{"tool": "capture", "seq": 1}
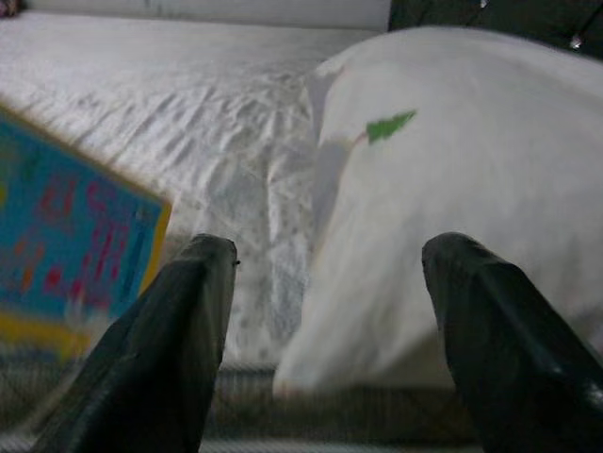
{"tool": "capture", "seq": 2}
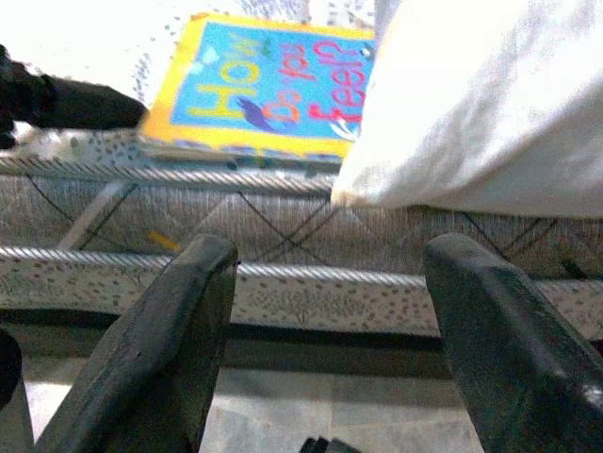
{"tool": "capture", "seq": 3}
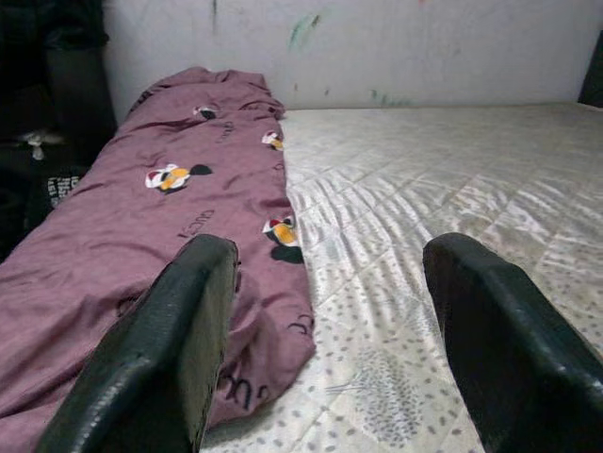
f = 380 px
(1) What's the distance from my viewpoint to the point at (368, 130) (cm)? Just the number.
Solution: 118
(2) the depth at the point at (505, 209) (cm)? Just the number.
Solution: 71
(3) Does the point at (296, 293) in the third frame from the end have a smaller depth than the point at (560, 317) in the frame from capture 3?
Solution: No.
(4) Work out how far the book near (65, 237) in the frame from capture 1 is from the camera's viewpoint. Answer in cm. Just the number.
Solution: 30
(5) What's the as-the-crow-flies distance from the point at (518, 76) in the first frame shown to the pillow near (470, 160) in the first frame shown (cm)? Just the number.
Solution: 12
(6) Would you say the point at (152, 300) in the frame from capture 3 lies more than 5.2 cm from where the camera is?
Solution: Yes.
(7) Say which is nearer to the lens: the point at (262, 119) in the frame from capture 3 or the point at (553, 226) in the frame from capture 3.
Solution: point at (553, 226) in the frame from capture 3
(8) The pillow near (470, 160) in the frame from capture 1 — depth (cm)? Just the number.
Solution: 25
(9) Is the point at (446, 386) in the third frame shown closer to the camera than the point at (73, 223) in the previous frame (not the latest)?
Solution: No.
